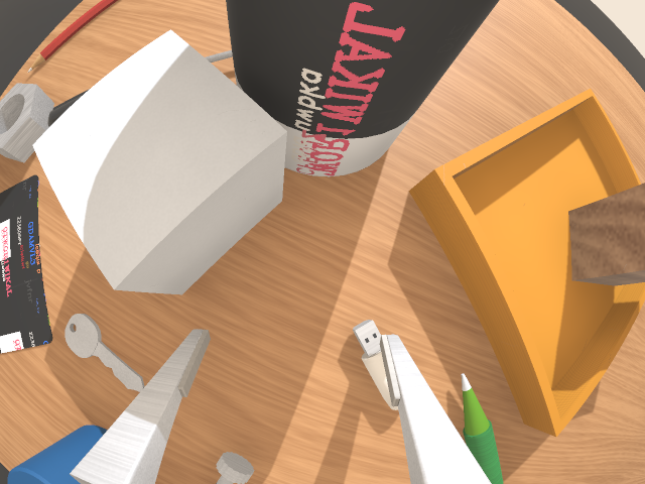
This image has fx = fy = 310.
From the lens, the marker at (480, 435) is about 10.8 cm away.
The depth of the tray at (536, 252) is 14.0 cm.
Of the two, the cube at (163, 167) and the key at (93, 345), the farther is the key.
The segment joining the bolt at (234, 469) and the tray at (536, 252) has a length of 17.5 cm.
